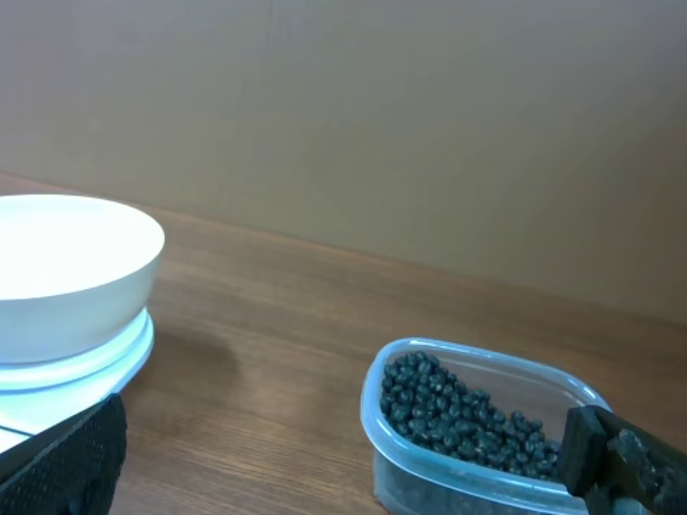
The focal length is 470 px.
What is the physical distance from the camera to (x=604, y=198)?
1.830ft

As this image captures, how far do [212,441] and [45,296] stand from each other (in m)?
0.142

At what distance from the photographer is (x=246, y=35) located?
22.05 inches

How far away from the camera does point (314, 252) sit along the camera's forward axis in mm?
619

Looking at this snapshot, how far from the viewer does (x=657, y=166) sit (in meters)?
0.533

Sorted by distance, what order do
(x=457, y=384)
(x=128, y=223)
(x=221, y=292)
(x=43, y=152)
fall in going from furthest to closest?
1. (x=43, y=152)
2. (x=221, y=292)
3. (x=128, y=223)
4. (x=457, y=384)

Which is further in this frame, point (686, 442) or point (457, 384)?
point (686, 442)

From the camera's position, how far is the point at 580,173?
55.2 centimetres

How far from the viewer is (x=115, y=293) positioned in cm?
29.9

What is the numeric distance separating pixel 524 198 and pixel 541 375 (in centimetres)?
30.7

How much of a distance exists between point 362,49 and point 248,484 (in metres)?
0.468

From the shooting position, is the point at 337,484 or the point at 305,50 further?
the point at 305,50

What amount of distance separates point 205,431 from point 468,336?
28.5 centimetres

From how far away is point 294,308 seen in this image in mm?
487

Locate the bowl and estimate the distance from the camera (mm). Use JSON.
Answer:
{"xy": [29, 272], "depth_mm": 380}

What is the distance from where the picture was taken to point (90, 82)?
2.035 feet

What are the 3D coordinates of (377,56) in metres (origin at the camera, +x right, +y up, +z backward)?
(0.040, 0.236, -0.543)

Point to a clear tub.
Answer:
(471, 472)

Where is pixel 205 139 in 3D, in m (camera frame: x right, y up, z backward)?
(-0.184, 0.158, -0.623)
